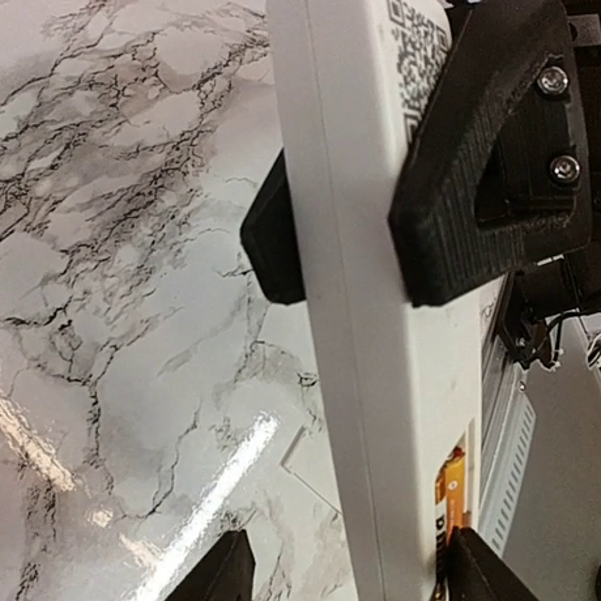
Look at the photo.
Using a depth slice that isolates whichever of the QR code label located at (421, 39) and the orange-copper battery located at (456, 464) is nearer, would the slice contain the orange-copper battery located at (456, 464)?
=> no
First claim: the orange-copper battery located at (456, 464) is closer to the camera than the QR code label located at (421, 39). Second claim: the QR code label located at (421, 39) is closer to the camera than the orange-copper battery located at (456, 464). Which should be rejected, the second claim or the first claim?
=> the first claim
